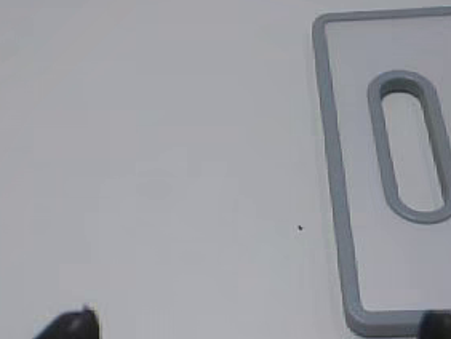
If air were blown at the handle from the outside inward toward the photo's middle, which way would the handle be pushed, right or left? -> Left.
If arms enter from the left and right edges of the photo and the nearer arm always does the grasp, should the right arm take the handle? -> Yes.
